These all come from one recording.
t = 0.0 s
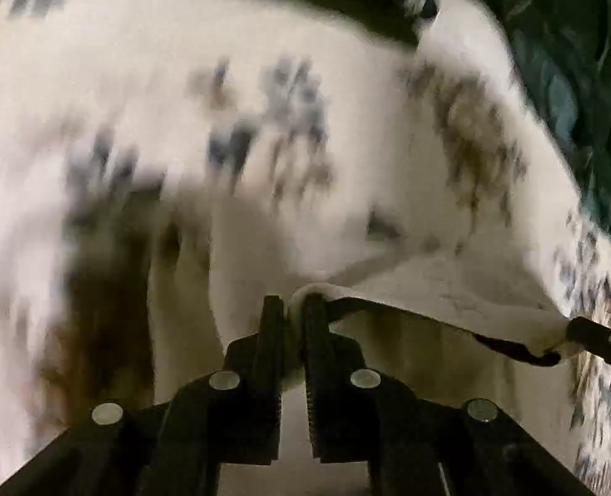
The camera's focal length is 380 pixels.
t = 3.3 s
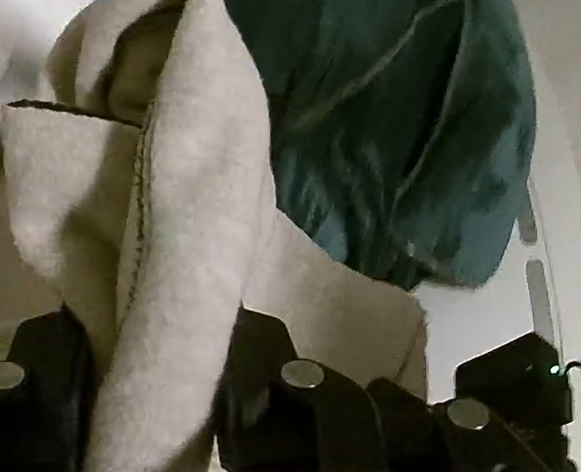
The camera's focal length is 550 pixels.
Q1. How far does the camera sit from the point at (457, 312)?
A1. 42.9 inches

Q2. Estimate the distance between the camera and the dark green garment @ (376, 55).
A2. 28.7 inches

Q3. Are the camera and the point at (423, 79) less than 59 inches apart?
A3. Yes

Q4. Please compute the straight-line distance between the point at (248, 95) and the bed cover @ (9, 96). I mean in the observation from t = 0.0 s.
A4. 7.5 inches

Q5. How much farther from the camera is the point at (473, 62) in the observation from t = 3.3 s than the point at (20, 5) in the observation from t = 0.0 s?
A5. 25.4 inches

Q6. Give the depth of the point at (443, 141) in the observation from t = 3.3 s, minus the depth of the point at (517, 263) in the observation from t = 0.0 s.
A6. 16.8 inches

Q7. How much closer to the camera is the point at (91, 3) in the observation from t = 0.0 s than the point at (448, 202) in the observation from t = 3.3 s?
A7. 25.3 inches

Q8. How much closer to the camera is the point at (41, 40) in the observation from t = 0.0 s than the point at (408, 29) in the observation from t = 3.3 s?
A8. 21.6 inches

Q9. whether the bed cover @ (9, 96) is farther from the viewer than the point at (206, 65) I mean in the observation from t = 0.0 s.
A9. No

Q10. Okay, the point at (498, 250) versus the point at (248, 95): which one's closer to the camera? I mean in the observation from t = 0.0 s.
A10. The point at (248, 95)

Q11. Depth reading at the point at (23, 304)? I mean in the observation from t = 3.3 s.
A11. 13.0 inches

